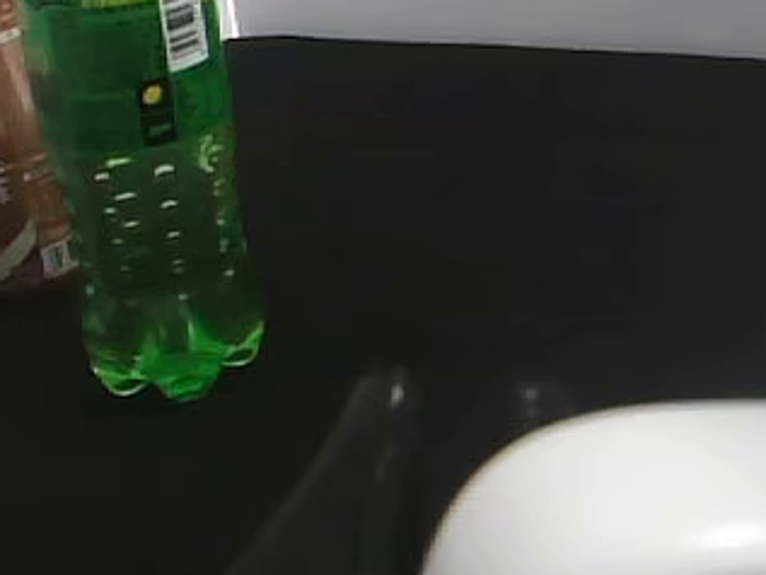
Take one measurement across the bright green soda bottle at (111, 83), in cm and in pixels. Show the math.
Physical size: about 5.8 cm
Opposite edges: (34, 97), (222, 63)
Apparent size = sqrt((222 - 34)^2 + (97 - 63)^2) = 191 px
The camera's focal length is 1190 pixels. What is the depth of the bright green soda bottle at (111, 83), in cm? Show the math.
Depth = focal length * physical size / apparent size = 1190 * 5.8 / 191 = 36.1 cm
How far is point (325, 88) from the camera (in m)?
0.667
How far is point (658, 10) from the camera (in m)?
0.688
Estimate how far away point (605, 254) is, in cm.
47.6
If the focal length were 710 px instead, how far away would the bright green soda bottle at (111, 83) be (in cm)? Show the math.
Depth = focal length * physical size / apparent size = 710 * 5.8 / 191 = 21.6 cm
